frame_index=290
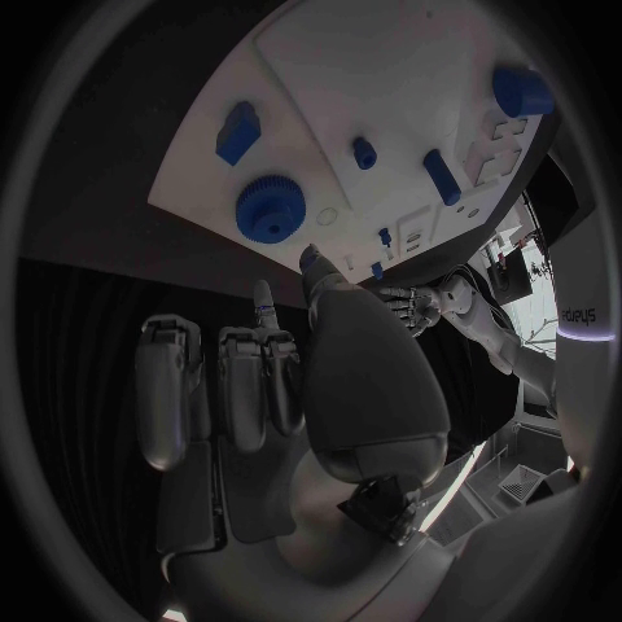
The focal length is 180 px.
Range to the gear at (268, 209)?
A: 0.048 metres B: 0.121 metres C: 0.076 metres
B
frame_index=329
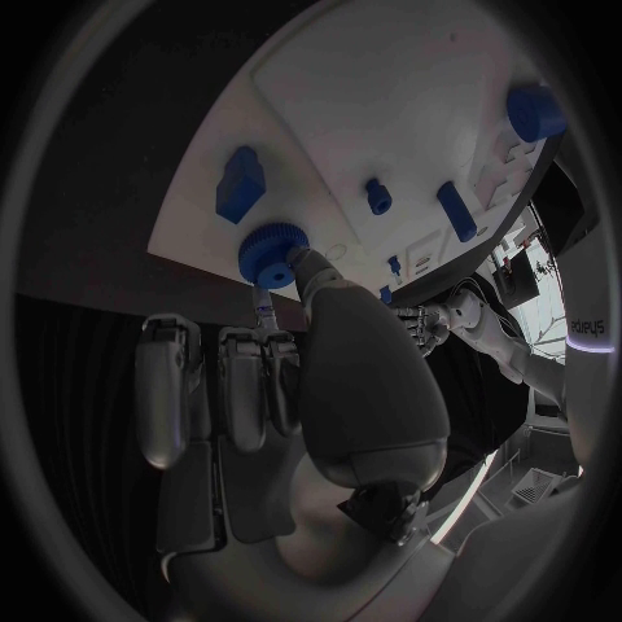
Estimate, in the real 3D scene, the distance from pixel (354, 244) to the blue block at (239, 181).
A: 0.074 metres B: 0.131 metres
B
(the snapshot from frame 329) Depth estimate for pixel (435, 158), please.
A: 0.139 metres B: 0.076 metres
B
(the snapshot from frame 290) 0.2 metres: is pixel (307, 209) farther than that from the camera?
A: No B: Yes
A
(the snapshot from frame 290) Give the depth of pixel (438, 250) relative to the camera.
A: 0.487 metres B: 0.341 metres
B
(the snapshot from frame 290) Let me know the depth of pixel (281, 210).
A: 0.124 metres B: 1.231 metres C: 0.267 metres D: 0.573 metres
A
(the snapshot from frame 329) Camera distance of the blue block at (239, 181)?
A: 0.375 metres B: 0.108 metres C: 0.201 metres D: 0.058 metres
D
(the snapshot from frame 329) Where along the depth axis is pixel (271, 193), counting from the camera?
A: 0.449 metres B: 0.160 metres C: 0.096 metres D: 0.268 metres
C
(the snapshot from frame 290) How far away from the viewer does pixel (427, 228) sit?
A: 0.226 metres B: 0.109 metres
A
